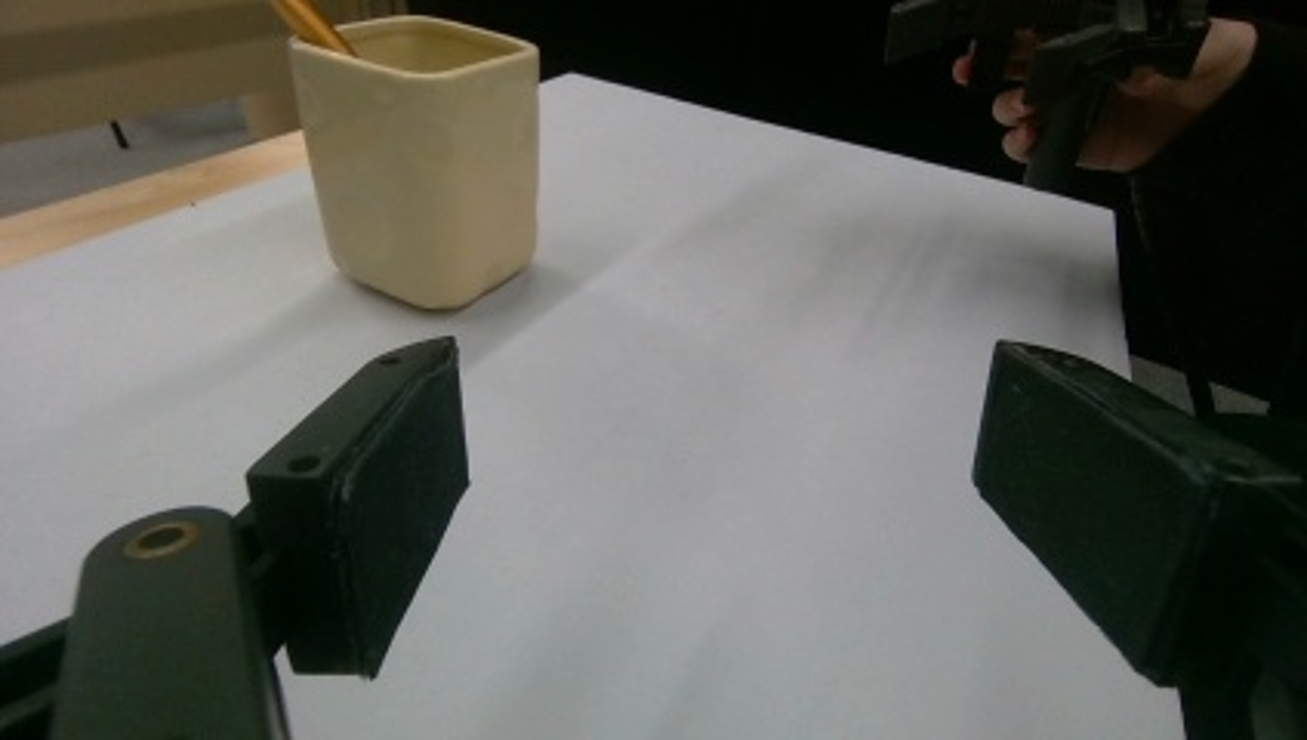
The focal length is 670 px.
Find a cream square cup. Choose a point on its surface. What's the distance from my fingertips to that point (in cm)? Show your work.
Where the fingertips would meet: at (714, 408), depth ≈ 11.2 cm
Cream square cup: at (420, 109), depth ≈ 25.6 cm
Ahead = object depth − fingertip depth = 25.6 − 11.2 = 14.4 cm
Right of the fingertips ≈ -9.9 cm
Down from the fingertips ≈ -10.6 cm
Total distance = √(ahead² + right² + down²) = √(14.4² + (-9.9)² + (-10.6)²) = 20.4 cm
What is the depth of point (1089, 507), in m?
0.082
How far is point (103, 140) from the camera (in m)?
2.023
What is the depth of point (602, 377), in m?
0.293
